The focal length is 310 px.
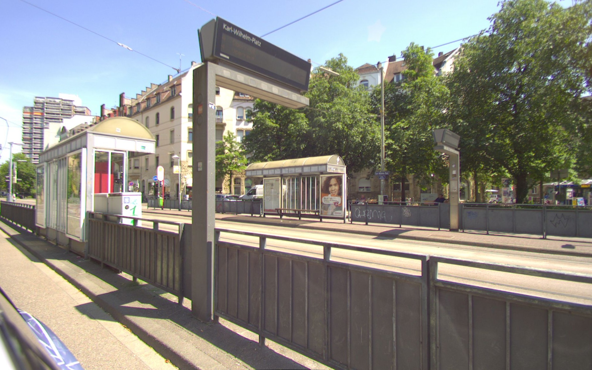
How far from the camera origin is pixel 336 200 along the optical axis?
44.6 ft

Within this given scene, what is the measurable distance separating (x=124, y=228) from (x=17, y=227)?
11.8 m

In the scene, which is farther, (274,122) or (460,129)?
(274,122)

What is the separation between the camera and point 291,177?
51.1ft

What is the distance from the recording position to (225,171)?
133ft

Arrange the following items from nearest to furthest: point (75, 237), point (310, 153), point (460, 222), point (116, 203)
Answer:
1. point (116, 203)
2. point (75, 237)
3. point (460, 222)
4. point (310, 153)

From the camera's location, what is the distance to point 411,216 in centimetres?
1145

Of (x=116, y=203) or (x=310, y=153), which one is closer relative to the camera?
(x=116, y=203)

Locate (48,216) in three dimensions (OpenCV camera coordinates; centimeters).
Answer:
(-679, 90, 859)

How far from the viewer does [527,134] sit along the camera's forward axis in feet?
54.9

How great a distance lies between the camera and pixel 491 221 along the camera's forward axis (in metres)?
9.77

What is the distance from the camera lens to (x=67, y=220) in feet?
22.8

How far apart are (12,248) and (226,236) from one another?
575 centimetres

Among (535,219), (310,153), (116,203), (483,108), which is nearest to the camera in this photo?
(116,203)

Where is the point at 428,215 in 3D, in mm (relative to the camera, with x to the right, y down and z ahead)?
(4923, 1092, 11070)

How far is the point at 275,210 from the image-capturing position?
16128 mm

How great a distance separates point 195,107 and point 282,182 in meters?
12.7

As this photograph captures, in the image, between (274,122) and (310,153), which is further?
(274,122)

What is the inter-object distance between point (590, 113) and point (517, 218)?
318 inches

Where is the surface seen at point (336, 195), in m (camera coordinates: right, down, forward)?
(1.99, 0.48, 13.61)

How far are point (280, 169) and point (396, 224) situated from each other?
557 centimetres

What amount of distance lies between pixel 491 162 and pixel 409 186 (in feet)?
87.7

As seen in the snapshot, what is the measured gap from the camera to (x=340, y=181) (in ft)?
44.3
